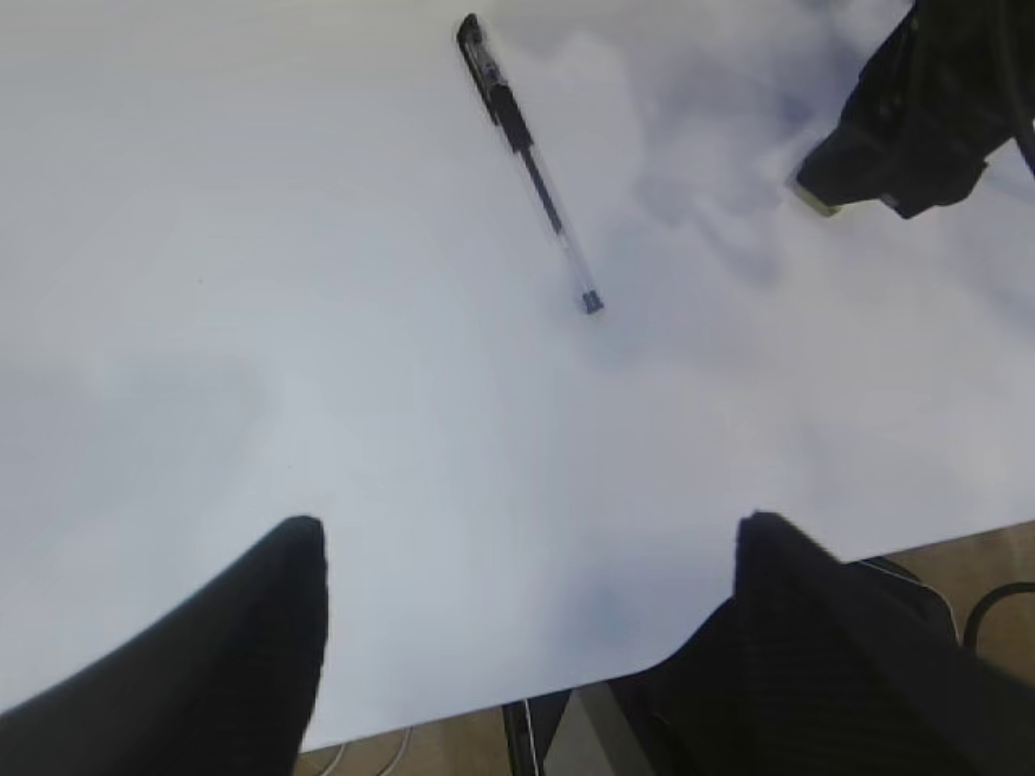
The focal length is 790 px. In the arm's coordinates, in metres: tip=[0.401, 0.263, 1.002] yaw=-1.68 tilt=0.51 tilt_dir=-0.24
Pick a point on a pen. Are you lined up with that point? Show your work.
Pen: at (487, 73)
Going straight down, the gripper lands at: (488, 504)
Error right in the image: about -0.003 m
Error up in the image: about 0.198 m
Image right, in the arm's axes = (cos(yaw), sin(yaw)) = (cos(-1.68), sin(-1.68)) = (-0.109, -0.994)
Image up, in the arm's axes = (-sin(yaw), cos(yaw)) = (0.994, -0.109)
Move = error right * image right + error up * image up = -0.003 * (-0.109, -0.994) + 0.198 * (0.994, -0.109) = (0.197, -0.019) m
New position = tip + move = (0.401, 0.263) + (0.197, -0.019) = (0.598, 0.244) m
Length of the move = sqrt(0.197^2 + (-0.019)^2) = 0.198 m
Lined up (within 0.02 m)? 0.198 >= 0.02, so no
